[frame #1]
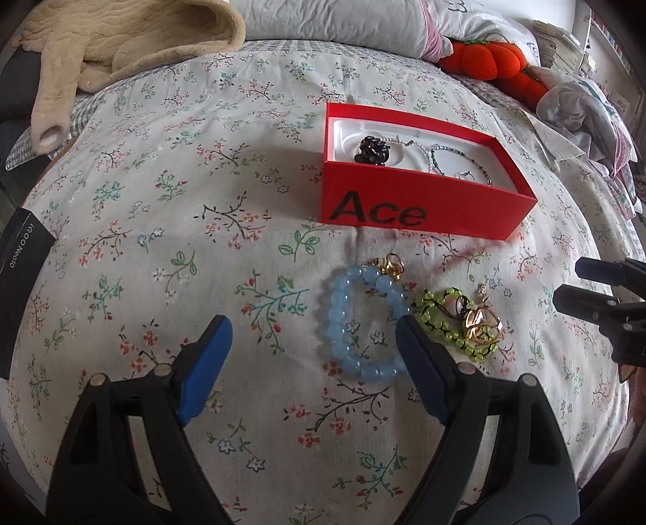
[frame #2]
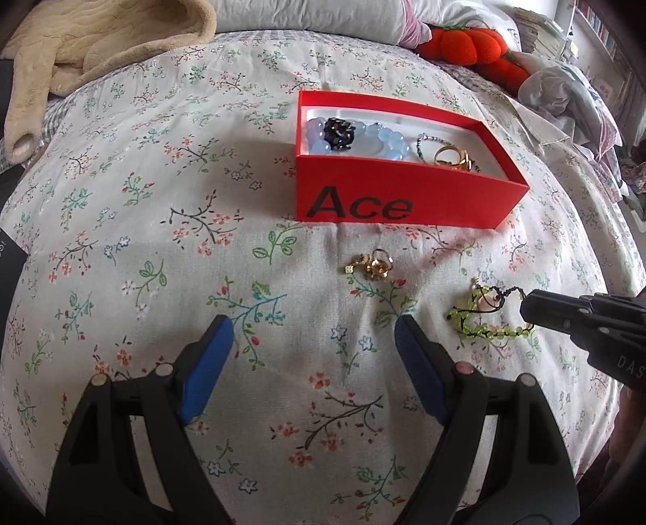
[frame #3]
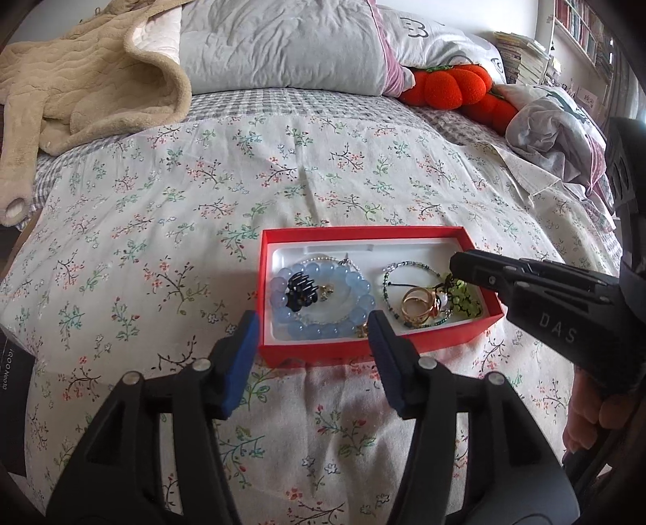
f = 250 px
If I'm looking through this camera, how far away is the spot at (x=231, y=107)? That's 41.0 centimeters.
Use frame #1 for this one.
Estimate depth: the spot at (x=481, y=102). It's 36.1 centimeters away.
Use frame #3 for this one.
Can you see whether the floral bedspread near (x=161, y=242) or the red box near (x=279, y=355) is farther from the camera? The floral bedspread, I'd say.
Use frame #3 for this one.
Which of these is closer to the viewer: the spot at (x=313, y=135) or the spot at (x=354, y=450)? The spot at (x=354, y=450), I think.
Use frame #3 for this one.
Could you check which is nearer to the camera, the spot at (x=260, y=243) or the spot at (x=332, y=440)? That would be the spot at (x=332, y=440).
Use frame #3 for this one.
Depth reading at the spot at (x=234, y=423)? 14.2 centimeters or so.
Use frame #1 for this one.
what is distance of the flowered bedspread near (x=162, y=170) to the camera Roughly 20.8 centimeters.
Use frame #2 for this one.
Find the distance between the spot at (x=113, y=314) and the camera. It's about 11.6 centimeters away.
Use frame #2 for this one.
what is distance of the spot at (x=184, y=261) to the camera 14.1 centimeters or so.
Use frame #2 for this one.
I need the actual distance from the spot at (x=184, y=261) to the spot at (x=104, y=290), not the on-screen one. Approximately 6.5 centimeters.
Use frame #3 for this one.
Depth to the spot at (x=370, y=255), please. It's about 19.6 centimeters away.
